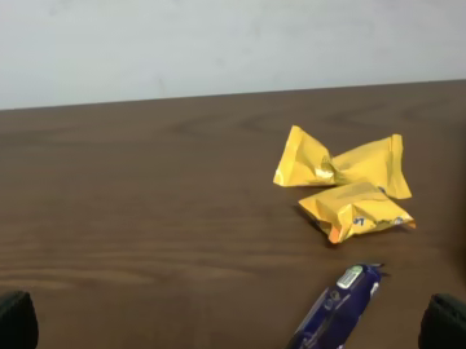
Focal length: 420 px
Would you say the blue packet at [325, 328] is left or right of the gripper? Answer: right
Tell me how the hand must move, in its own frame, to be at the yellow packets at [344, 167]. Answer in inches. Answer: 4.4 right / 3.8 down / 10.9 forward
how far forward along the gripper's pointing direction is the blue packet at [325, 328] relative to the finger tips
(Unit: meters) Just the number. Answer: 0.100
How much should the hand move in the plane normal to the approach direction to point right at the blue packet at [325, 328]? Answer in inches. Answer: 2.3 right / 4.4 down
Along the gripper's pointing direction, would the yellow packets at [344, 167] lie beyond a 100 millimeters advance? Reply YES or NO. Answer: YES.
